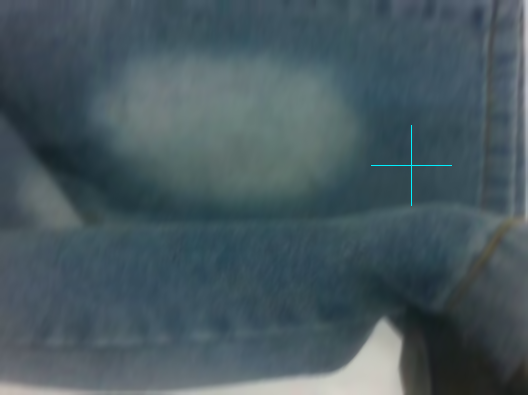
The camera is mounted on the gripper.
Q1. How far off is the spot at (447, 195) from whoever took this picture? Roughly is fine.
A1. 302 millimetres

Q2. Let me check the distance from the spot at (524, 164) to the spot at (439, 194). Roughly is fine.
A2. 51 millimetres

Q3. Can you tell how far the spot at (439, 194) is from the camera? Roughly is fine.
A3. 302 millimetres

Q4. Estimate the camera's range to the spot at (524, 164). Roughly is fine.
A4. 298 millimetres

